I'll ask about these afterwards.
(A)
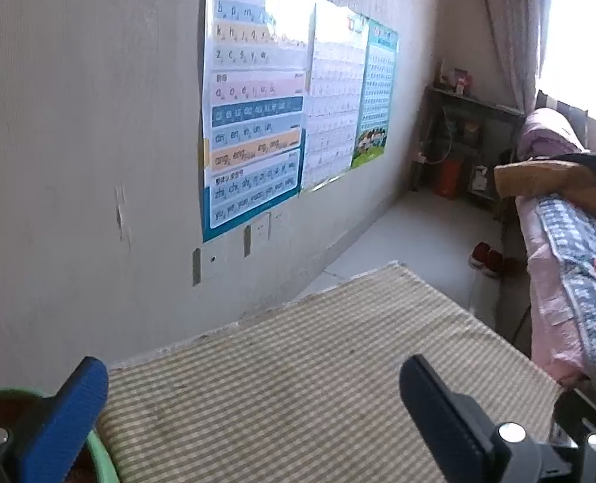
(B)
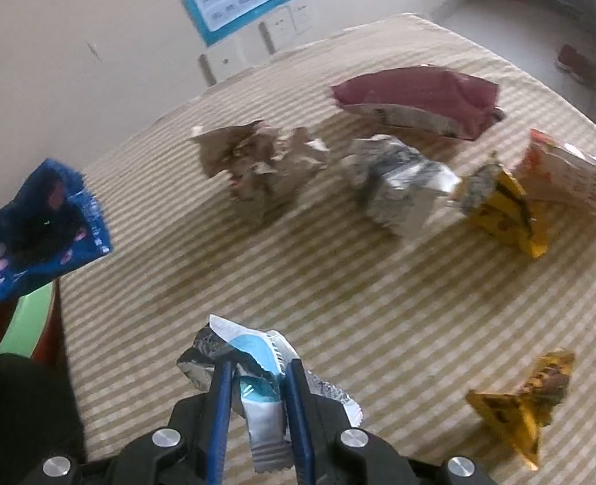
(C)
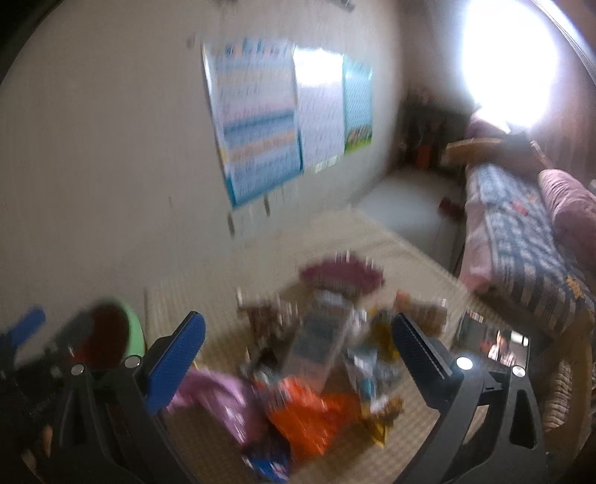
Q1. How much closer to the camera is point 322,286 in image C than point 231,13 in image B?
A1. 24.4 cm

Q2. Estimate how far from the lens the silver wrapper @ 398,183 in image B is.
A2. 20.7 cm

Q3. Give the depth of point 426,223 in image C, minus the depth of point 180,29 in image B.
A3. 75.5 cm

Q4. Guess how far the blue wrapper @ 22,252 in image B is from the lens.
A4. 14.0 cm

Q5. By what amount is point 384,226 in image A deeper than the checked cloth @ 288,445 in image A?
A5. 153.9 cm

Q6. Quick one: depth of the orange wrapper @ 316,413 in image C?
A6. 18.8 cm

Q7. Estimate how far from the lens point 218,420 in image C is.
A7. 22.1 cm

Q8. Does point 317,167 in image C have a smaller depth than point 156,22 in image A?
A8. no

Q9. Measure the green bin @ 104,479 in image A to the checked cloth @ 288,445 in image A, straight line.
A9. 18.3 cm

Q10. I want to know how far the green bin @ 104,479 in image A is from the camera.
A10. 22.6 cm

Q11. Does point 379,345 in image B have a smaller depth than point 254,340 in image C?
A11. yes

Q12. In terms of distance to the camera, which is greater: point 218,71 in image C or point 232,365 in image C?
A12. point 218,71 in image C

